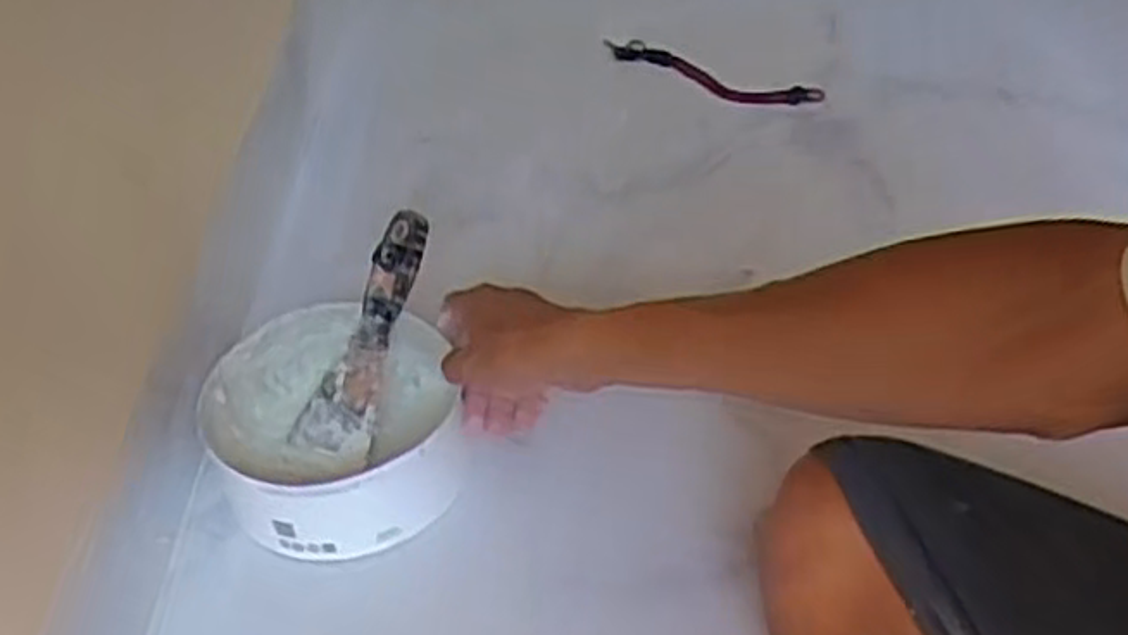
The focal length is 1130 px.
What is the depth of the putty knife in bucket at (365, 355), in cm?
80.2
